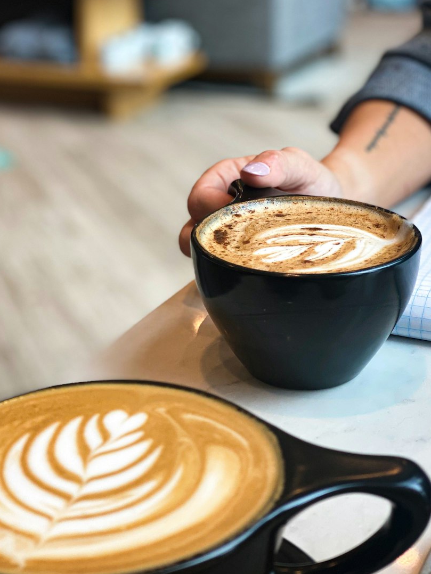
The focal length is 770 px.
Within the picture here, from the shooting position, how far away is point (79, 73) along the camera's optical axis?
9.08ft

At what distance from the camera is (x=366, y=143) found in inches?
28.1

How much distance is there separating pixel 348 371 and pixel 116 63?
2558mm

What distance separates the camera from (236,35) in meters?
3.01

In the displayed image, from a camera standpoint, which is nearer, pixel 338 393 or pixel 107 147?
pixel 338 393

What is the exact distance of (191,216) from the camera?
563mm

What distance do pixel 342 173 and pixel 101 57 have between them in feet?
7.54

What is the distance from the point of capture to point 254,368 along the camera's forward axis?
0.40 m

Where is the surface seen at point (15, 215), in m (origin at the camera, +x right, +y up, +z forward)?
(-0.53, 0.19, 2.02)

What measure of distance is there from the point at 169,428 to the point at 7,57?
116 inches

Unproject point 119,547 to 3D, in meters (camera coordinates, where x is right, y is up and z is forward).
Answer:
(-0.03, -0.08, 0.23)

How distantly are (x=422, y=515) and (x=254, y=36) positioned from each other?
294 cm

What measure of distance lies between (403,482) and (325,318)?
0.43ft

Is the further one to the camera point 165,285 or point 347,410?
point 165,285

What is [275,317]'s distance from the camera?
0.36 m

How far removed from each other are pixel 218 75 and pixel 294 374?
296cm

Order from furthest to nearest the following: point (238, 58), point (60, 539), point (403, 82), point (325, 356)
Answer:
point (238, 58), point (403, 82), point (325, 356), point (60, 539)

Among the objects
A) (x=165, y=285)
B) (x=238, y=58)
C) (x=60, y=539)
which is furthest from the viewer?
(x=238, y=58)

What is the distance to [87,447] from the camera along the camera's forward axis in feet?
0.89

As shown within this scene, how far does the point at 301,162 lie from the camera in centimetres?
56

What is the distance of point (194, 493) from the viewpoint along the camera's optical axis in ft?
0.82

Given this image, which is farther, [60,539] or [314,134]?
[314,134]

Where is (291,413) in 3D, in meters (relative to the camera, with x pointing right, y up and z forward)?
(0.04, -0.06, 0.39)
